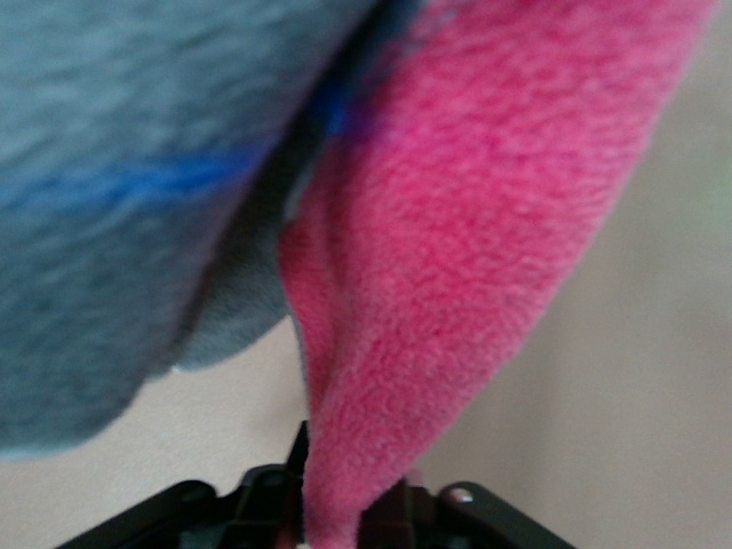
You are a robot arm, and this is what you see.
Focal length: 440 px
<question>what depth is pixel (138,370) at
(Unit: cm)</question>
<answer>9.9 cm</answer>
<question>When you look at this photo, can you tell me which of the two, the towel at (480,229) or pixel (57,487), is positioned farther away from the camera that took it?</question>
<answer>Pixel (57,487)</answer>
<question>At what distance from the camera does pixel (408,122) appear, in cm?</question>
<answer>7.5 cm</answer>
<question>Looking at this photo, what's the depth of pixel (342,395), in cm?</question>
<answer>9.5 cm</answer>
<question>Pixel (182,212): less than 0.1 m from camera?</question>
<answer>Yes</answer>
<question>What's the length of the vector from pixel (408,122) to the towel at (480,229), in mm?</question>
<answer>22 mm</answer>
